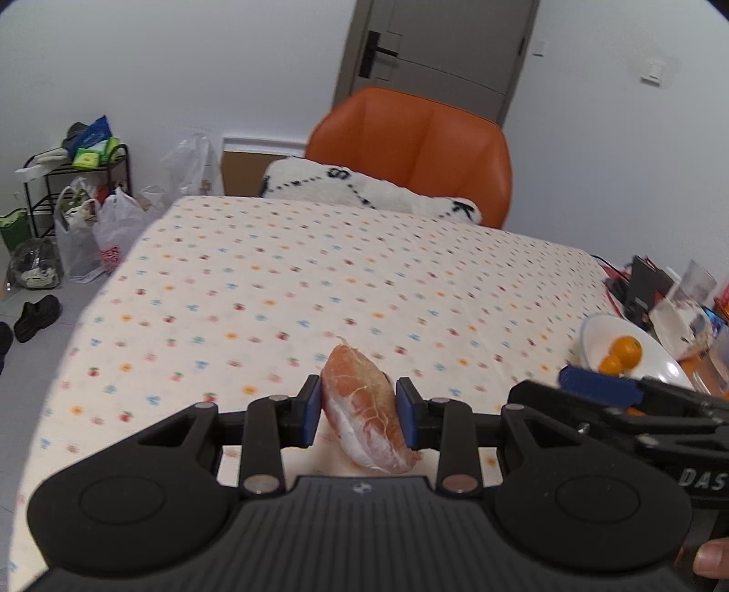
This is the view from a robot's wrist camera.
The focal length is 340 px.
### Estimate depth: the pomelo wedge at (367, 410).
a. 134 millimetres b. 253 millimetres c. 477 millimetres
a

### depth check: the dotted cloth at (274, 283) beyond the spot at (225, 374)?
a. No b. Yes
b

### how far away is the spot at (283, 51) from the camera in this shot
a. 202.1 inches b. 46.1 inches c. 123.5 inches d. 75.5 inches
b

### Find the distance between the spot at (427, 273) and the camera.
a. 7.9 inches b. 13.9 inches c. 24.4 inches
b

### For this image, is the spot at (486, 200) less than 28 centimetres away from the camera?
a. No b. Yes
a

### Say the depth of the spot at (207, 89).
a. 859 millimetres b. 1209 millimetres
b

